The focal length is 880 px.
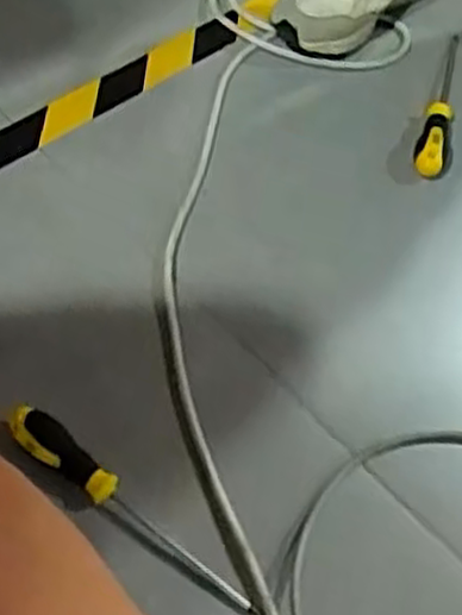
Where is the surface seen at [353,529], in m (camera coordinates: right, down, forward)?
(0.102, 0.186, 0.758)

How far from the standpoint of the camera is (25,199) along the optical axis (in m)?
0.831

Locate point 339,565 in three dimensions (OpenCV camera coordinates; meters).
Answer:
(0.090, 0.214, 0.750)

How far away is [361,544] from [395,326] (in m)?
0.207

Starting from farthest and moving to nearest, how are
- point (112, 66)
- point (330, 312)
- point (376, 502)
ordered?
point (112, 66), point (330, 312), point (376, 502)

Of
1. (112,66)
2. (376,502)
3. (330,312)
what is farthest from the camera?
(112,66)

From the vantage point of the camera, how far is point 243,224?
89.7cm

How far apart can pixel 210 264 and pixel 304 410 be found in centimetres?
16.6

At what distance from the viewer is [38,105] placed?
2.932ft

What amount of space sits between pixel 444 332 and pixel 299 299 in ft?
0.458

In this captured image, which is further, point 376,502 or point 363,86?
point 363,86

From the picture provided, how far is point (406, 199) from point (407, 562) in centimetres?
37.7

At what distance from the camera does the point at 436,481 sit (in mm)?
778

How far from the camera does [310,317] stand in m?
0.839

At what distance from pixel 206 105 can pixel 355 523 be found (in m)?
0.445

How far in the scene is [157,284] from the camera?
2.640ft

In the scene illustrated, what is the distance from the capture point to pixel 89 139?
0.876m

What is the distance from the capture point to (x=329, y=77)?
3.216 ft

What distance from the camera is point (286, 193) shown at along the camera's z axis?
0.917 m

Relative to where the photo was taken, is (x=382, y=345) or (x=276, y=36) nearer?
(x=382, y=345)

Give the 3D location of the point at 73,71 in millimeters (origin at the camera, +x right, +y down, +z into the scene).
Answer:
(-168, -252, 928)

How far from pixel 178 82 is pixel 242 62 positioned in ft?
0.252

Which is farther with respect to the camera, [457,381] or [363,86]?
[363,86]
